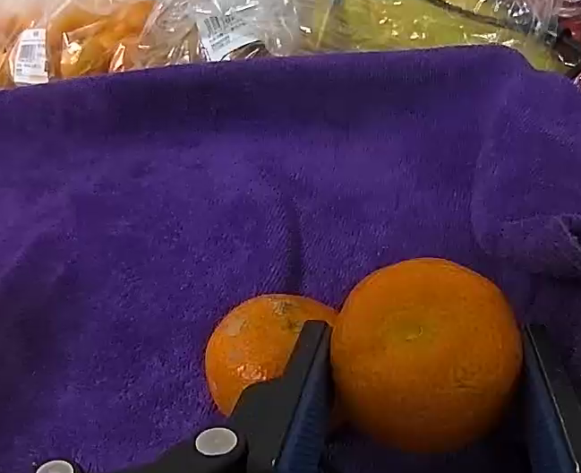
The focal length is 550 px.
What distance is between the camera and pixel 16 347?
195mm

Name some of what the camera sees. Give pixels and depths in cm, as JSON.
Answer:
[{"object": "purple towel", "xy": [201, 199], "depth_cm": 22.7}, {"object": "large orange", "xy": [427, 356], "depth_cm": 9.8}]

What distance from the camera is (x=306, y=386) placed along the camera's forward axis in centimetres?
9.9

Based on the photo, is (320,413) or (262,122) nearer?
(320,413)

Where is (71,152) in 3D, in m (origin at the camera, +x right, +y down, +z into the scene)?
(-0.116, -0.041, 0.270)

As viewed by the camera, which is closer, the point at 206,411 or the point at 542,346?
the point at 542,346

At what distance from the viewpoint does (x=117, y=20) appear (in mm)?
321

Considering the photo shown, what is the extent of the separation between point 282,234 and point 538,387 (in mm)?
126

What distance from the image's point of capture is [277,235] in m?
0.203

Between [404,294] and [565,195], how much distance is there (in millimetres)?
82

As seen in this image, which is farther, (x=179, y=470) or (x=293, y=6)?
(x=293, y=6)

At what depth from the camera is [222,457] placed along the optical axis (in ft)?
0.260

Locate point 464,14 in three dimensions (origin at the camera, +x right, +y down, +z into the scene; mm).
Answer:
(80, -107, 239)

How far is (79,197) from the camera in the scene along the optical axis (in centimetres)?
24.9

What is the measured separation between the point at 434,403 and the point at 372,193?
0.124 metres

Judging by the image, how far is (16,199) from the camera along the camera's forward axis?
261 mm

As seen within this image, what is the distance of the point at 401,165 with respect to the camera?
21.6cm

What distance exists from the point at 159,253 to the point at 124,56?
0.519 ft
